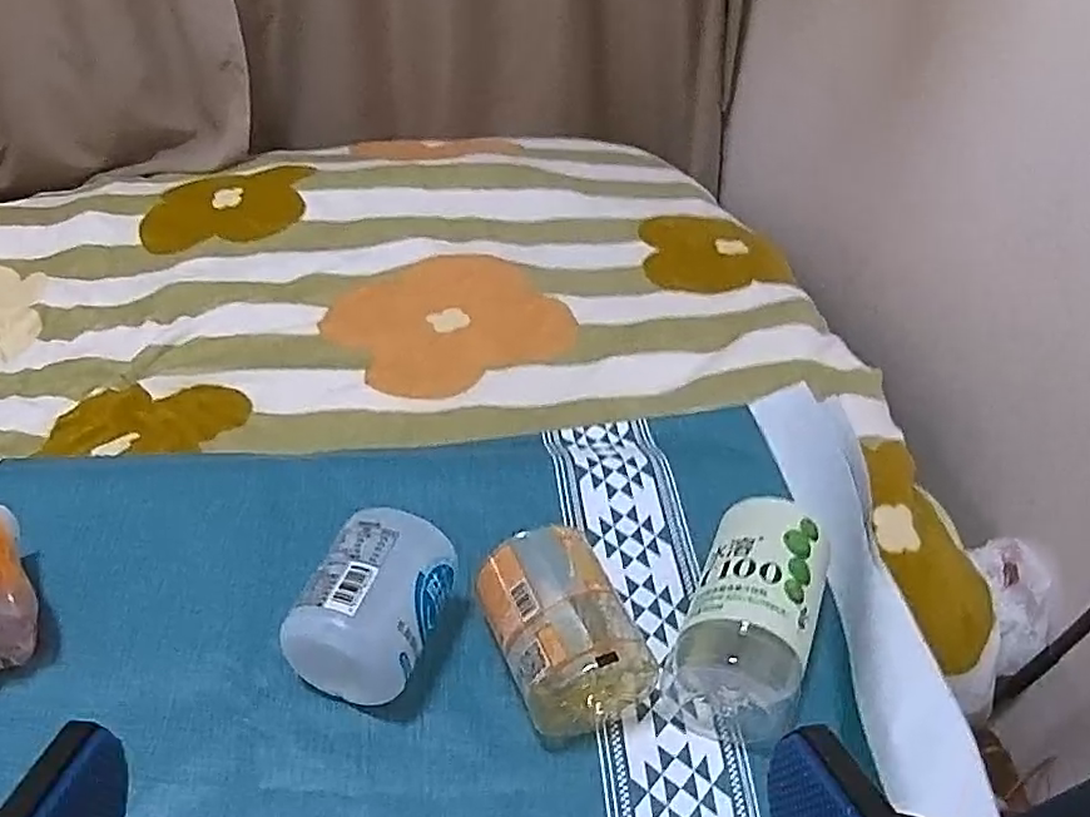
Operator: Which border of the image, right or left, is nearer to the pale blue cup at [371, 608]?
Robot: left
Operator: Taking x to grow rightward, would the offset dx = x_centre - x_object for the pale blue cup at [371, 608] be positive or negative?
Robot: positive
